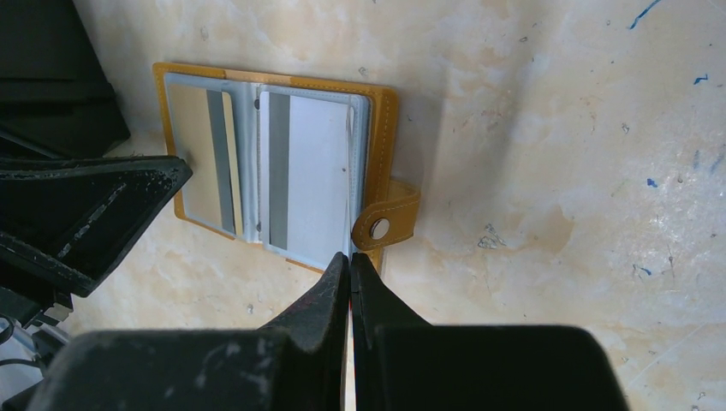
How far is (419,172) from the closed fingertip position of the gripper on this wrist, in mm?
53

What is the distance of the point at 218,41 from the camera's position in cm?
20.5

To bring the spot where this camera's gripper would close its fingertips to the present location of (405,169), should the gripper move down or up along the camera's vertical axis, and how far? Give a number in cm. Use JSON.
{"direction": "up", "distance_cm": 3.9}

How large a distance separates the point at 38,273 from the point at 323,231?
0.135 m

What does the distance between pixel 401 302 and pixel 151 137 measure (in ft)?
0.775

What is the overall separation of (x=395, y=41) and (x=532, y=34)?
0.055 m

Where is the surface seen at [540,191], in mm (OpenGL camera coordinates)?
(72, 7, -150)

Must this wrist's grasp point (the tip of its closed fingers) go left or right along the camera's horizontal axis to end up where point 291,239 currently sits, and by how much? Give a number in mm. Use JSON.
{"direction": "left", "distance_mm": 36}

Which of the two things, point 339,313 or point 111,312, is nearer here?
point 339,313

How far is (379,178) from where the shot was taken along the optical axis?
177 mm

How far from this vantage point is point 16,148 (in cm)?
21.4

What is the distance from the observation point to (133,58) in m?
0.241

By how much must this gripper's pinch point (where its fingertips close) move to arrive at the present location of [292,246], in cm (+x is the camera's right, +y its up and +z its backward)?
(-3.6, -0.1, -6.1)

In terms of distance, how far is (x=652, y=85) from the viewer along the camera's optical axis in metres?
0.124

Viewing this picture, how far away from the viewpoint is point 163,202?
8.34 inches

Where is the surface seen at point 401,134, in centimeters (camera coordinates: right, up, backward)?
(1.7, 3.4, -17.1)

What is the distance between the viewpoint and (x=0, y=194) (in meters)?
0.160

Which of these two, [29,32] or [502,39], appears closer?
[502,39]

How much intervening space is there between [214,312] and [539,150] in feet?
0.813

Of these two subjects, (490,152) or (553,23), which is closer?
(553,23)

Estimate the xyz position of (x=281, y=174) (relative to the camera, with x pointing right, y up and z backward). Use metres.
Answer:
(-0.044, 0.018, -0.198)

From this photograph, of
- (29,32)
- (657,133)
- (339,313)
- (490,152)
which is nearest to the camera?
(339,313)

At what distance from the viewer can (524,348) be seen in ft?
0.108

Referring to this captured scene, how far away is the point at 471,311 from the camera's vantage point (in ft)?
0.588

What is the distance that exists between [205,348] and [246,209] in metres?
0.196

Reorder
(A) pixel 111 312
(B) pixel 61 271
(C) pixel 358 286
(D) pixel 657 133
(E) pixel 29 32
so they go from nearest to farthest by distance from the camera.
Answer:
(C) pixel 358 286 → (D) pixel 657 133 → (B) pixel 61 271 → (E) pixel 29 32 → (A) pixel 111 312

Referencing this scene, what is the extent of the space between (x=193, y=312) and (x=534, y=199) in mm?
264
